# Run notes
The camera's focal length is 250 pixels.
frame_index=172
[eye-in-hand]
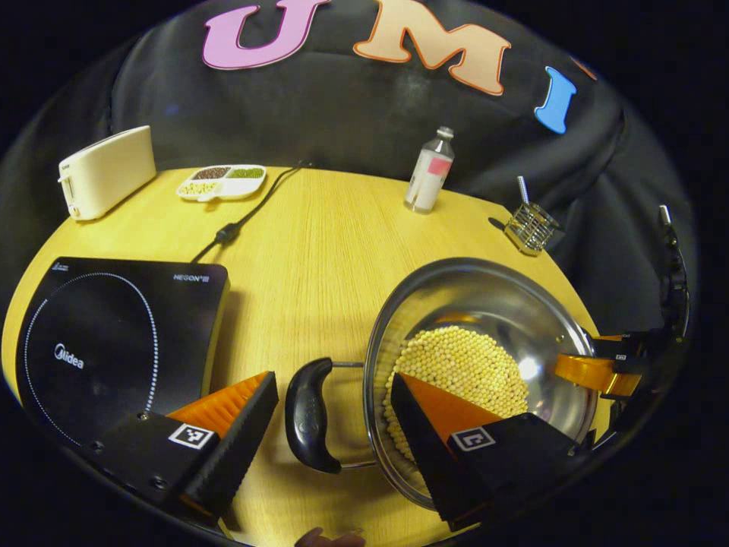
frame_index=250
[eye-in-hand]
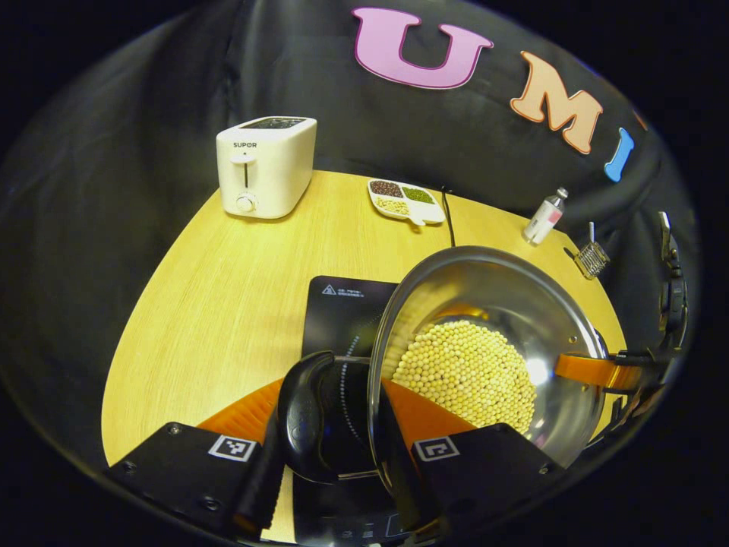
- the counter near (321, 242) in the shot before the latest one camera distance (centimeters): 29
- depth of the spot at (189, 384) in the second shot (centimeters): 17
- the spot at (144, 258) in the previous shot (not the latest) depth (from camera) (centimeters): 19
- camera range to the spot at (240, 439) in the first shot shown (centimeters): 7
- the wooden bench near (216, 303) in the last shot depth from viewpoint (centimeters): 24
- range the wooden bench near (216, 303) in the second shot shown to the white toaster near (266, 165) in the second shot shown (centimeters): 22
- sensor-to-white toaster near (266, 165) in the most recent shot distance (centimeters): 28
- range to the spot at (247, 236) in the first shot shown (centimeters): 26
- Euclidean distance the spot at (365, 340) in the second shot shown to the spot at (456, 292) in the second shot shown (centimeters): 9
